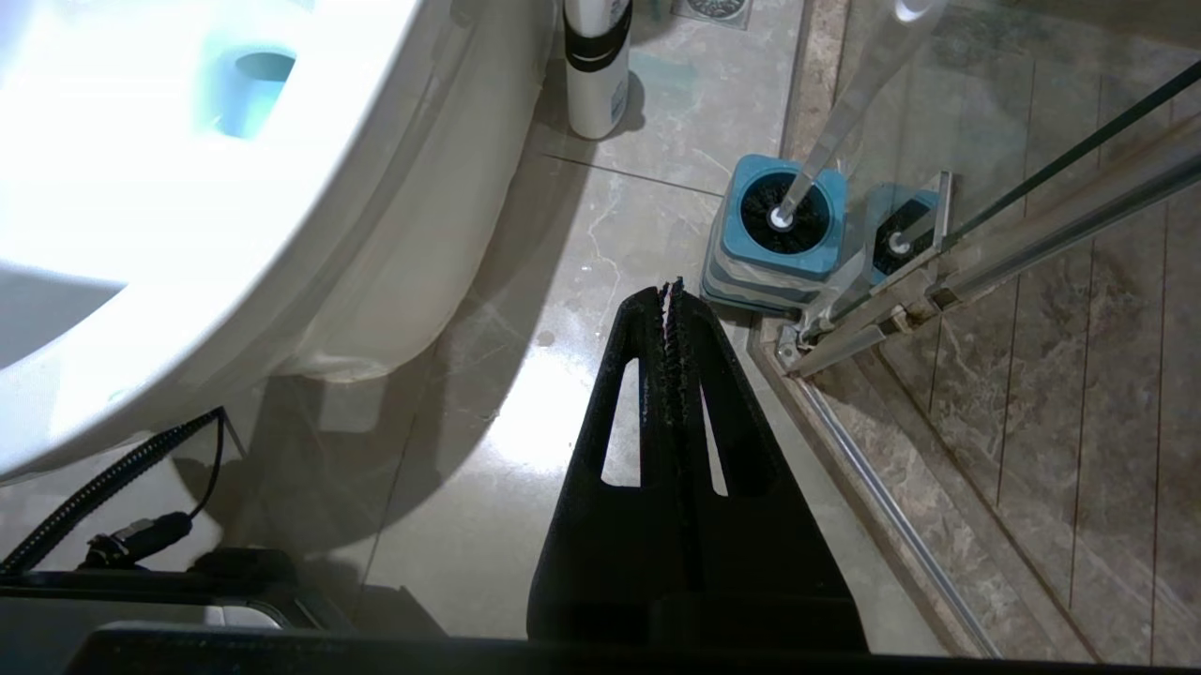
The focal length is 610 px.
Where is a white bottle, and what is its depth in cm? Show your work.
Pixel: (596, 66)
Opposite edges: (565, 69), (629, 69)
Apparent span = 629 - 565 = 64 px
Real span: about 6.8 cm
Depth = focal length * real span / apparent span = 610 * 6.8 / 64 = 64.8 cm
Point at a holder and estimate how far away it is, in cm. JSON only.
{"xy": [779, 235], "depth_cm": 52.9}
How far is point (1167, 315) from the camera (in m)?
0.664
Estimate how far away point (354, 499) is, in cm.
62.9
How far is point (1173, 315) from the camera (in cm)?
66.4
